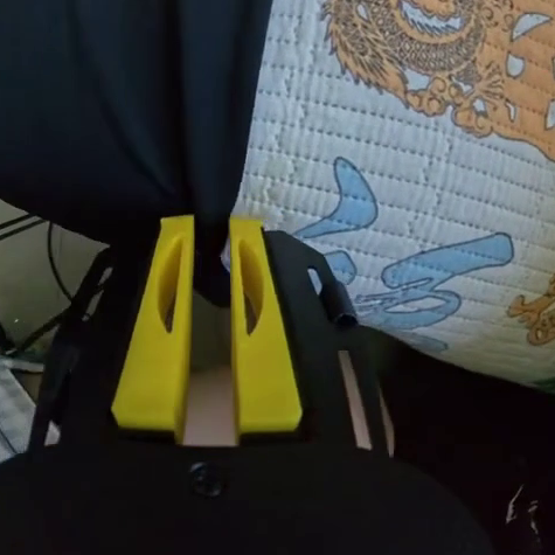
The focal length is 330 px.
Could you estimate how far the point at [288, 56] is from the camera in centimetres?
Around 11.4 cm.
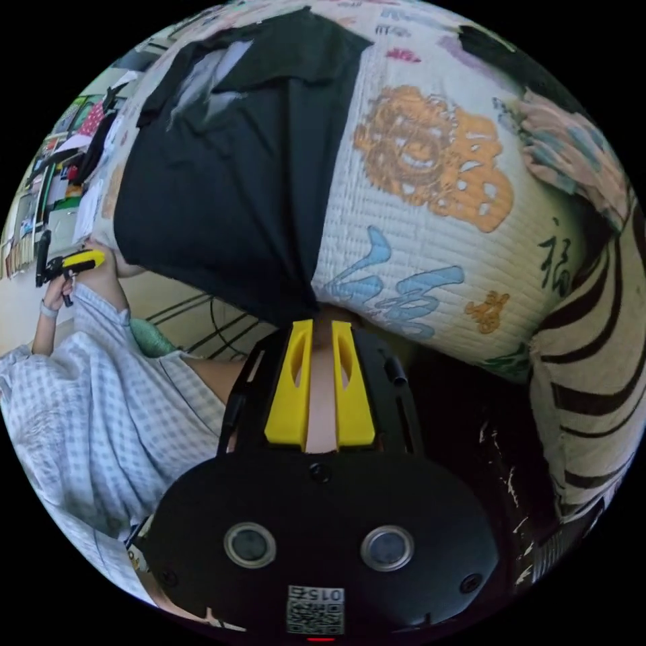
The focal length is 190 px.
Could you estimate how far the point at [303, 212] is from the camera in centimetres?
Around 14.5 cm.
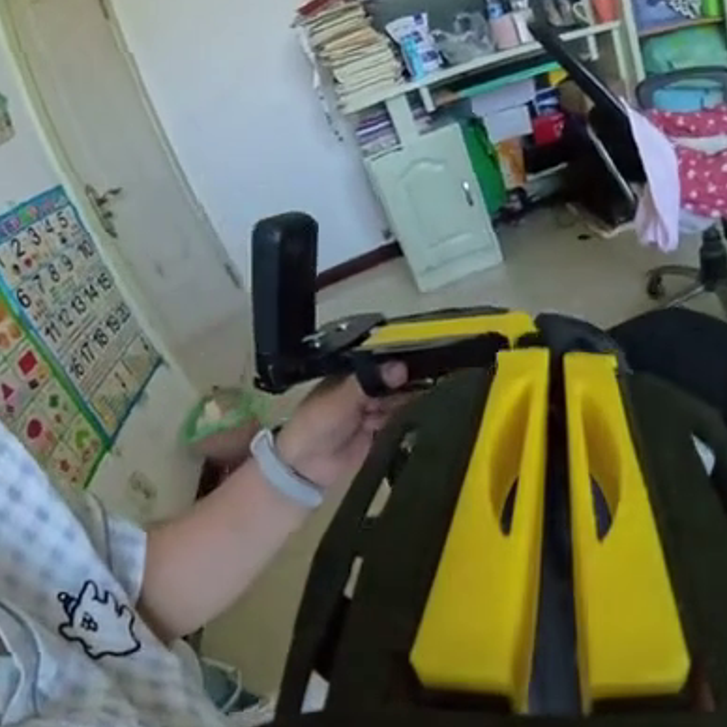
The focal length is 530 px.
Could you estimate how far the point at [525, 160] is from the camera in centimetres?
Around 212.6 cm.
